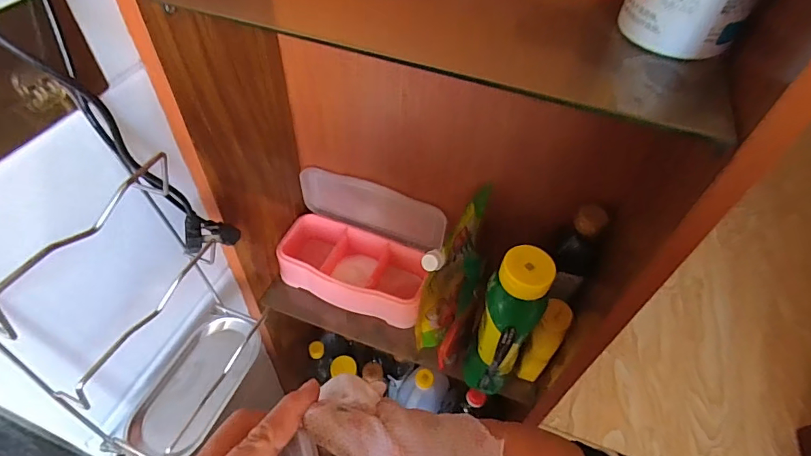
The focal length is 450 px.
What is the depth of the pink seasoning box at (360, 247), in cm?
67.6
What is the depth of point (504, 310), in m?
0.51
